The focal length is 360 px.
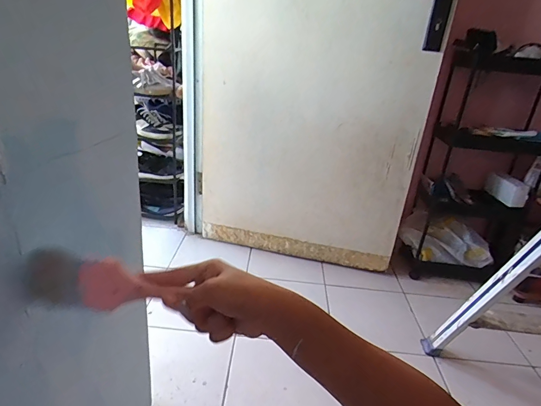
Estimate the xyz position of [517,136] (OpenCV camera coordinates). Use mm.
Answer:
(887, -240, 1283)

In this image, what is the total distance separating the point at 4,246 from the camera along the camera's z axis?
33.5 centimetres

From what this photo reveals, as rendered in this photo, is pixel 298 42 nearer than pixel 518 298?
Yes

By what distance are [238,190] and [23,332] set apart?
1.18 meters

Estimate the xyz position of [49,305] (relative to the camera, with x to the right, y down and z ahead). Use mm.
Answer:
(-244, 113, 394)

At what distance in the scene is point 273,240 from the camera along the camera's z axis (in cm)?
157.1

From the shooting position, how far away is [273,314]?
0.37 meters

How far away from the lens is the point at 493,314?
1003 millimetres

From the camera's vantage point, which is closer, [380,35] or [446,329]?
[446,329]

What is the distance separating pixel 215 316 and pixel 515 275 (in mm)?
755

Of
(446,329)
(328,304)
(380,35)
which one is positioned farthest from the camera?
(328,304)

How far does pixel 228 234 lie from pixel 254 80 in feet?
2.25

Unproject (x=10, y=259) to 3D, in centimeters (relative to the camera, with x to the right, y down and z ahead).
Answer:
(-25.0, 5.5, 34.4)

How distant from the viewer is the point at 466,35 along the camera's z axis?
1.22m

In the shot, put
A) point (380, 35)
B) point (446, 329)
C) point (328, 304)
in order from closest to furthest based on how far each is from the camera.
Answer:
point (446, 329) → point (380, 35) → point (328, 304)

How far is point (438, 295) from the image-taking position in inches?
56.41

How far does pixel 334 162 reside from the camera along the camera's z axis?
1.34 metres

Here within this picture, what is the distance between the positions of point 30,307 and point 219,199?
3.959 feet

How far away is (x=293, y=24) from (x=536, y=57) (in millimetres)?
928

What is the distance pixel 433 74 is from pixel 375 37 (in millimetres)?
237

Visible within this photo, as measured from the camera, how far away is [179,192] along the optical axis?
180.5 centimetres

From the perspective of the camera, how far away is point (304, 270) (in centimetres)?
151.6

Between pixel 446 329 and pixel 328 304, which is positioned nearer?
pixel 446 329
